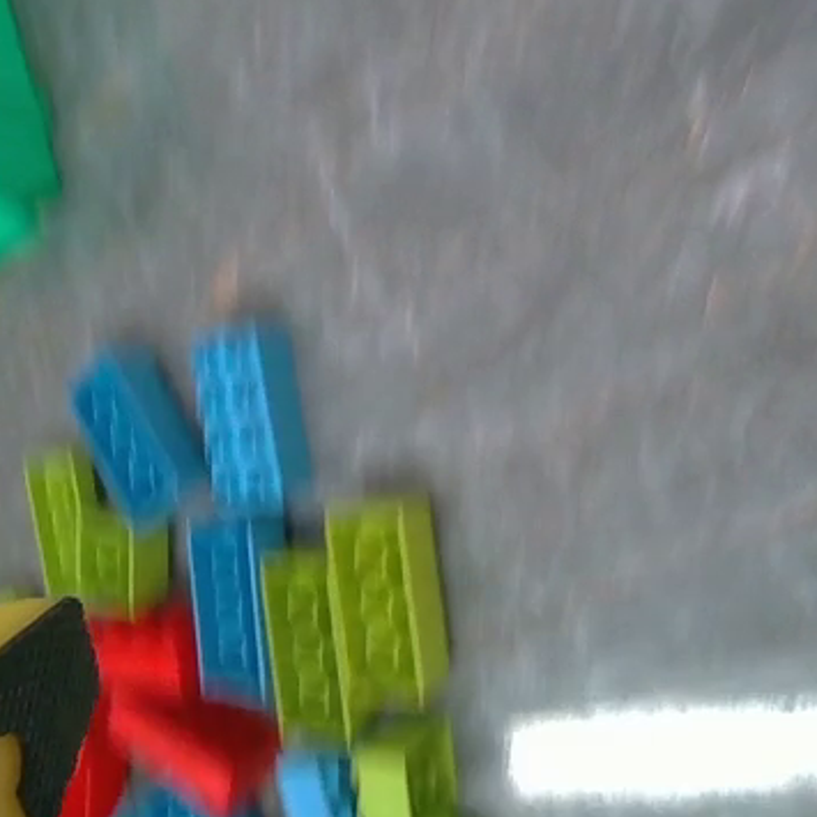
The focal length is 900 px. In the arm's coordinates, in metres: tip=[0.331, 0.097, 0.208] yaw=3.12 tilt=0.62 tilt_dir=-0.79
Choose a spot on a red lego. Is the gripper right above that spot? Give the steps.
Red lego: pixel (215, 751)
Spot straight below the gripper: (812, 398)
Offset right in the image ≈ -0.209 m
Offset up in the image ≈ -0.145 m
Image right, in the arm's axes = (cos(yaw), sin(yaw)) = (cos(3.12), sin(3.12)) = (-1.000, 0.022)
Image up, in the arm's axes = (-sin(yaw), cos(yaw)) = (-0.022, -1.000)
Move = offset right * image right + offset up * image up = -0.209 * (-1.000, 0.022) + (-0.145) * (-0.022, -1.000) = (0.212, 0.140) m
Target = tip + move = (0.331, 0.097) + (0.212, 0.140) = (0.543, 0.237) m
Length of the move = sqrt(0.212^2 + 0.140^2) = 0.254 m
Lined up (within 0.02 m)? 0.254 >= 0.02, so no
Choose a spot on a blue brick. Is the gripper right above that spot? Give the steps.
Blue brick: pixel (316, 797)
Spot straight below the gripper: (812, 398)
Offset right in the image ≈ -0.159 m
Offset up in the image ≈ -0.147 m
Image right, in the arm's axes = (cos(yaw), sin(yaw)) = (cos(3.12), sin(3.12)) = (-1.000, 0.022)
Image up, in the arm's axes = (-sin(yaw), cos(yaw)) = (-0.022, -1.000)
Move = offset right * image right + offset up * image up = -0.159 * (-1.000, 0.022) + (-0.147) * (-0.022, -1.000) = (0.162, 0.144) m
Target = tip + move = (0.331, 0.097) + (0.162, 0.144) = (0.493, 0.241) m
Length of the move = sqrt(0.162^2 + 0.144^2) = 0.217 m
Lined up (within 0.02 m)? 0.217 >= 0.02, so no
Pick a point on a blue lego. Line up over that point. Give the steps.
Blue lego: pixel (127, 410)
Spot straight below the gripper: (812, 398)
Offset right in the image ≈ -0.255 m
Offset up in the image ≈ -0.020 m
Image right, in the arm's axes = (cos(yaw), sin(yaw)) = (cos(3.12), sin(3.12)) = (-1.000, 0.022)
Image up, in the arm's axes = (-sin(yaw), cos(yaw)) = (-0.022, -1.000)
Move = offset right * image right + offset up * image up = -0.255 * (-1.000, 0.022) + (-0.020) * (-0.022, -1.000) = (0.255, 0.014) m
Target = tip + move = (0.331, 0.097) + (0.255, 0.014) = (0.586, 0.111) m
Length of the move = sqrt(0.255^2 + 0.014^2) = 0.255 m
Lined up before moving (within 0.02 m)? 0.255 >= 0.02, so no
